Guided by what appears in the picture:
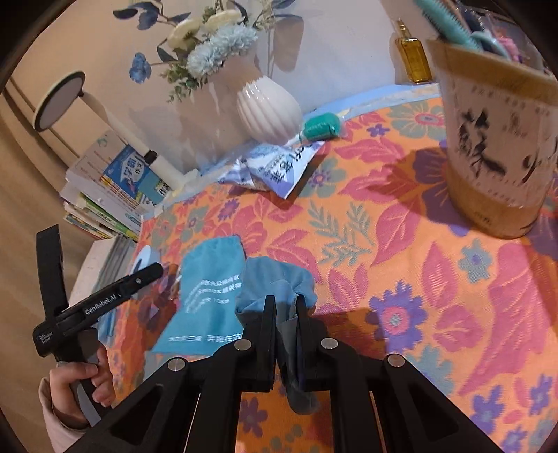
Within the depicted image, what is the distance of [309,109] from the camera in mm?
376

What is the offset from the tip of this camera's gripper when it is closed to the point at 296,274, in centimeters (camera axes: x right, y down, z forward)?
(0.9, -1.9, 0.5)

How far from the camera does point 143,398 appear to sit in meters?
0.045

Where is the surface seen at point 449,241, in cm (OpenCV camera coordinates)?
(11.7, -0.4, 11.7)

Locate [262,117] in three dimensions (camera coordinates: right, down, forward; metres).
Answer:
(-0.027, -0.185, 0.268)

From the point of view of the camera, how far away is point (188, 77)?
24.6 cm

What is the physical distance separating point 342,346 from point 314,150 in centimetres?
20.6

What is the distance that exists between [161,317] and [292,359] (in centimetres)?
23.7

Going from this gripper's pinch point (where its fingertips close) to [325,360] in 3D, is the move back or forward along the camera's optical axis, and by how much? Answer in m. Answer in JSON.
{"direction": "back", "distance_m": 0.059}

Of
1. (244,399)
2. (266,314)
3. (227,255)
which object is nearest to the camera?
(266,314)

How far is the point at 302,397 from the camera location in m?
0.085

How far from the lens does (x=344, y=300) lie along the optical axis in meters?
0.142

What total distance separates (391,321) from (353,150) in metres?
0.190

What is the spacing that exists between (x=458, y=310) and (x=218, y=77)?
361mm

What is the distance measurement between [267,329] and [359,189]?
155 mm

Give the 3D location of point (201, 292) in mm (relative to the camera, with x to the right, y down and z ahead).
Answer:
(-70, 40, 178)

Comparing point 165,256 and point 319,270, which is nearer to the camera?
point 319,270

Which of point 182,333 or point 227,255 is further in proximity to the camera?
point 227,255

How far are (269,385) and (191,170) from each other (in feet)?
1.996

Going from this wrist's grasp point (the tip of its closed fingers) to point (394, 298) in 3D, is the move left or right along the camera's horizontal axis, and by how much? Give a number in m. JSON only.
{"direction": "right", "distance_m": 0.072}

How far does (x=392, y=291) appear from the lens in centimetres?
12.6

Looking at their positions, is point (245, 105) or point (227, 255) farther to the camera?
point (245, 105)

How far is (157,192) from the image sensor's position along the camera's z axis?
52.3 centimetres

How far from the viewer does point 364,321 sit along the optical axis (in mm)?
127

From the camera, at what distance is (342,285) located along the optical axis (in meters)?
0.149

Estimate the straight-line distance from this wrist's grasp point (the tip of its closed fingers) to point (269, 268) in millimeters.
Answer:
25

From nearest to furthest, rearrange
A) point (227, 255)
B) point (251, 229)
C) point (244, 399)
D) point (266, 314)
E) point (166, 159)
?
point (266, 314), point (244, 399), point (227, 255), point (251, 229), point (166, 159)
